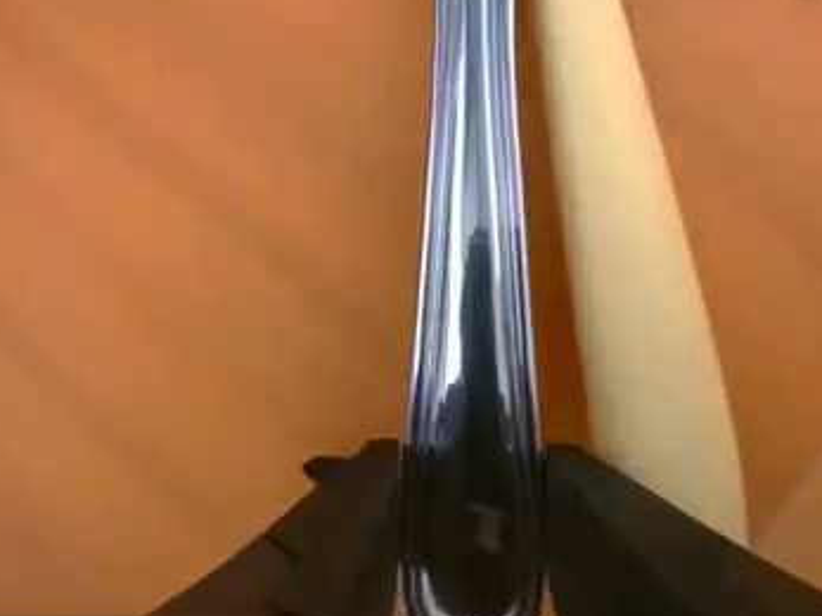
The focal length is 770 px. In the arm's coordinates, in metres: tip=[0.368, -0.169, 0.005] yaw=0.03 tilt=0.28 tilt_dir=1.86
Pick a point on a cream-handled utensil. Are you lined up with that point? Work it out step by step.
Cream-handled utensil: pixel (631, 266)
Going straight down, the gripper lands at: (483, 470)
Gap right in the picture ≈ 0.018 m
Gap up in the picture ≈ 0.028 m
Picture right, in the arm's axes = (cos(yaw), sin(yaw)) = (cos(0.03), sin(0.03)) = (1.000, 0.030)
Picture up, in the arm's axes = (-sin(yaw), cos(yaw)) = (-0.030, 1.000)
Move = gap right × picture right + gap up × picture up = 0.018 × (1.000, 0.030) + 0.028 × (-0.030, 1.000) = (0.017, 0.029) m
New position = tip + move = (0.368, -0.169) + (0.017, 0.029) = (0.385, -0.140) m
Distance to move = √(0.017² + 0.029²) = 0.034 m
Lined up (within 0.02 m)? 0.034 ≥ 0.02, so no
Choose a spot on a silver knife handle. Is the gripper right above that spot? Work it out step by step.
Silver knife handle: pixel (465, 266)
Going straight down, the gripper lands at: (483, 470)
Gap right in the picture ≈ -0.003 m
Gap up in the picture ≈ 0.028 m
Picture right, in the arm's axes = (cos(yaw), sin(yaw)) = (cos(0.03), sin(0.03)) = (1.000, 0.030)
Picture up, in the arm's axes = (-sin(yaw), cos(yaw)) = (-0.030, 1.000)
Move = gap right × picture right + gap up × picture up = -0.003 × (1.000, 0.030) + 0.028 × (-0.030, 1.000) = (-0.004, 0.028) m
New position = tip + move = (0.368, -0.169) + (-0.004, 0.028) = (0.364, -0.141) m
Distance to move = √((-0.004)² + 0.028²) = 0.028 m
Lined up (within 0.02 m)? 0.028 ≥ 0.02, so no
